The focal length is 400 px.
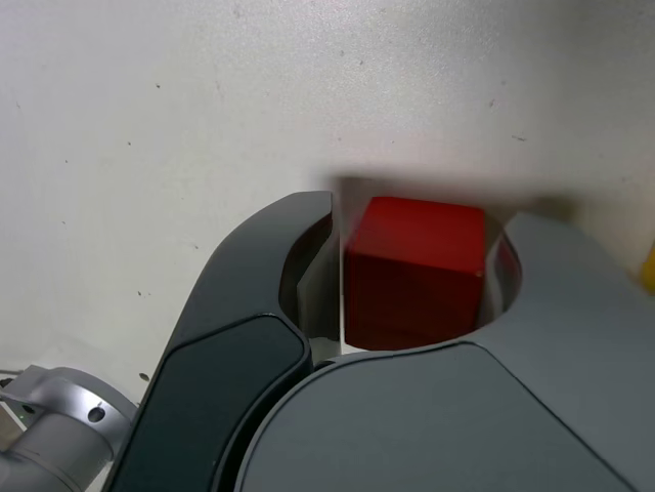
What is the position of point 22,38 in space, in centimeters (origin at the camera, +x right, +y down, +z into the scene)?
(-12.1, -8.3, 15.9)

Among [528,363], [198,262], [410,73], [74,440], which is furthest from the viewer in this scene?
[74,440]

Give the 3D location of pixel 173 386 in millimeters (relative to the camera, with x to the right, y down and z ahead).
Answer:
(-25, 23, 66)

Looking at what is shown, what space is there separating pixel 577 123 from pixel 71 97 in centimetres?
18.9

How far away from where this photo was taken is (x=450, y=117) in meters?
0.12

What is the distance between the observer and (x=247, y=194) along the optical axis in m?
0.16

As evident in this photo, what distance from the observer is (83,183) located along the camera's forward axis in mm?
195

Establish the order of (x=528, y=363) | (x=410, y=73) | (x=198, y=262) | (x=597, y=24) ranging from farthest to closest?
(x=198, y=262)
(x=410, y=73)
(x=597, y=24)
(x=528, y=363)

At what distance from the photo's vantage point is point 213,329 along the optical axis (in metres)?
0.07

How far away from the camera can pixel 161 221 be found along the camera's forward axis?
191 millimetres

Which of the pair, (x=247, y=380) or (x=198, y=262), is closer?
(x=247, y=380)

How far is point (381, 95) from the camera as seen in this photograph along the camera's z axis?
0.409 ft

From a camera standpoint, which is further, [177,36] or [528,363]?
[177,36]

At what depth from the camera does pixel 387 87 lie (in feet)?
0.40

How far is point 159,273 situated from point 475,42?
0.18 meters

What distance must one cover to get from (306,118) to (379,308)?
0.07m

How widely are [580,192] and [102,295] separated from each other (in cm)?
25.3

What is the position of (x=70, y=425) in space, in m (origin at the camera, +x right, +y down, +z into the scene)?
(-0.190, 0.134, 0.296)

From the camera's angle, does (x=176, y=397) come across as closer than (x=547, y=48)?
Yes

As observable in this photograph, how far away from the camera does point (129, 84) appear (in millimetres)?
154

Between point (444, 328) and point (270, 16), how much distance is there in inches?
4.22

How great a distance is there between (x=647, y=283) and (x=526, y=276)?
3.09 inches

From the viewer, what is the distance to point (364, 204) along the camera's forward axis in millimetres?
148
